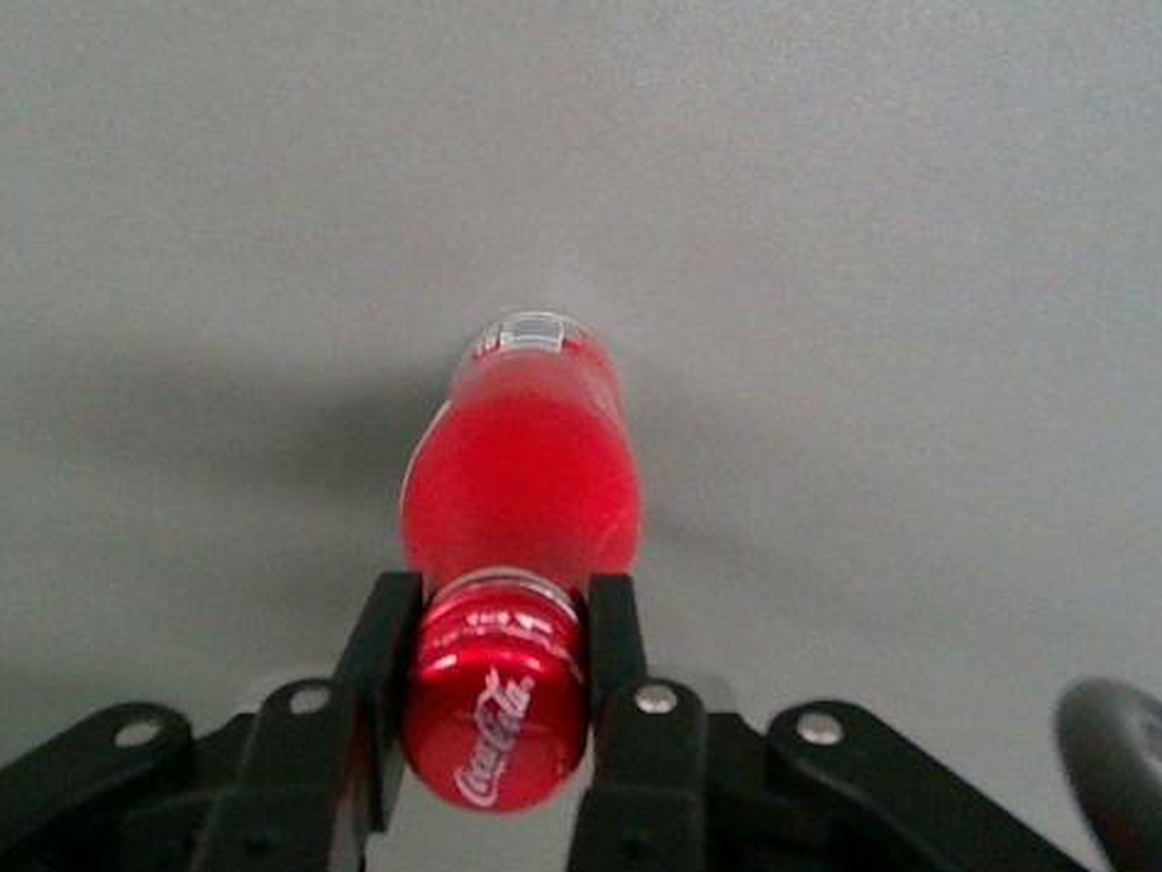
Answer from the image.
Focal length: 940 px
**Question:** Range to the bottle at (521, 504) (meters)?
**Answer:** 0.158 m

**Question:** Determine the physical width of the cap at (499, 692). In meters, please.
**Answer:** 0.023 m

